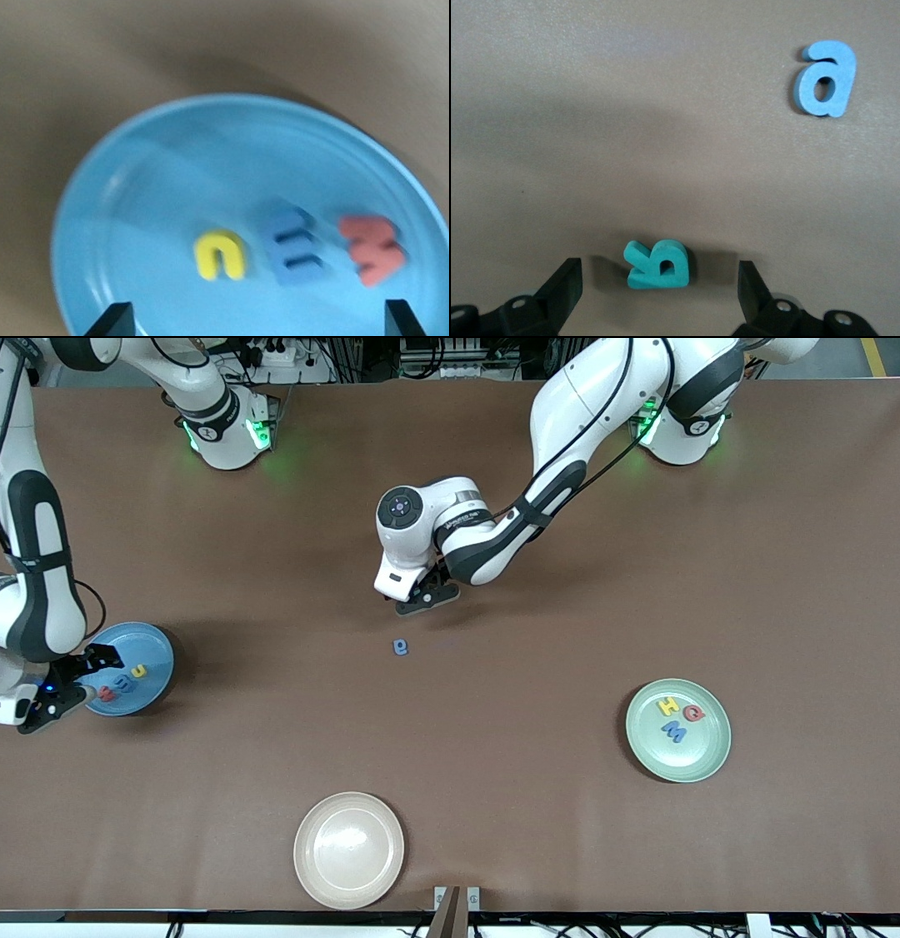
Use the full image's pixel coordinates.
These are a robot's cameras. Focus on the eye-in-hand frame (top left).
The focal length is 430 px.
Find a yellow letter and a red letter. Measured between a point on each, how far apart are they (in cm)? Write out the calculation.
Yellow letter: at (222, 251), depth ≈ 21.0 cm
Red letter: at (374, 246), depth ≈ 19.5 cm
Gap in the image plane ≈ 7.1 cm
Depth gap = 21.0 - 19.5 = 1.5 cm
Straight-line distance = sqrt(gap in the image plane^2 + depth gap^2) = sqrt(7.1^2 + 1.5^2) = 7.3 cm
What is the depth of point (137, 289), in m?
0.225
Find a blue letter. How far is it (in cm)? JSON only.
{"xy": [296, 252], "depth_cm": 20.4}
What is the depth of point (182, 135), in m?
0.194
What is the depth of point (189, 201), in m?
0.209
